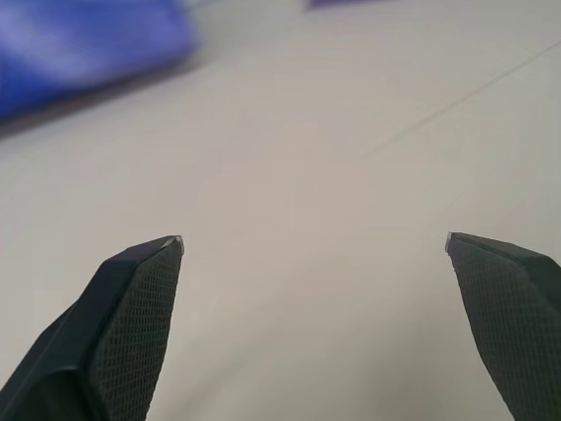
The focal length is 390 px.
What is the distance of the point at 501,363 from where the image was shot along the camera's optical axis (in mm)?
77

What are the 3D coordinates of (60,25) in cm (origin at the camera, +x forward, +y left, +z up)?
(29.8, 16.8, 14.2)

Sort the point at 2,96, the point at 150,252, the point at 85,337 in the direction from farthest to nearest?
the point at 2,96 → the point at 150,252 → the point at 85,337

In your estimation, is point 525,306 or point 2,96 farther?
point 2,96

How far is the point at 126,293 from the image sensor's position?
6.8 centimetres

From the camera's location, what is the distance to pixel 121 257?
0.262ft

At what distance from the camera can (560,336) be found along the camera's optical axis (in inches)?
2.37

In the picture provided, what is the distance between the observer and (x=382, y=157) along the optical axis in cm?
23.6

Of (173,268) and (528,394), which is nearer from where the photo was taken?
(528,394)

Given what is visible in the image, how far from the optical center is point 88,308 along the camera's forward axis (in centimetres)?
6.5

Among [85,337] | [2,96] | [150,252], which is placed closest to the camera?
[85,337]

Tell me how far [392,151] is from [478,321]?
6.57 inches

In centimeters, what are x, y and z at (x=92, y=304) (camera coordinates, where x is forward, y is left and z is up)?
(6.6, 3.2, -1.6)

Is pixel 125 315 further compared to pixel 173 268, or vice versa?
pixel 173 268

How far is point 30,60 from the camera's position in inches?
11.54

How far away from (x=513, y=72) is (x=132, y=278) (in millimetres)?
327

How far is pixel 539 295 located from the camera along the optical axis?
0.065 m

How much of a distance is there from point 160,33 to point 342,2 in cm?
23.4

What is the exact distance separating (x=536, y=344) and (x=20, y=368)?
3.31 inches

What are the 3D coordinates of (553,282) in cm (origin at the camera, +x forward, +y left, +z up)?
(6.7, -4.8, -1.3)

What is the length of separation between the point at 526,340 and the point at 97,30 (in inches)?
13.72

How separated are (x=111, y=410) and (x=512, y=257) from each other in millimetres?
77

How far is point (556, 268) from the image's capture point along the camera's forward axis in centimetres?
7.0
